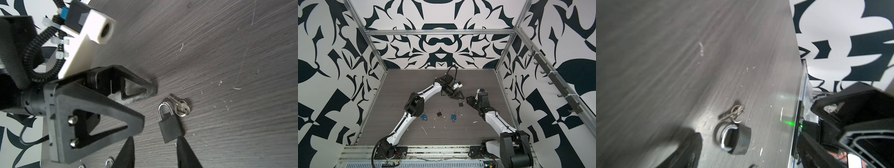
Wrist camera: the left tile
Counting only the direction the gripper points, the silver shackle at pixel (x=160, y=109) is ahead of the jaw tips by 10 centimeters.
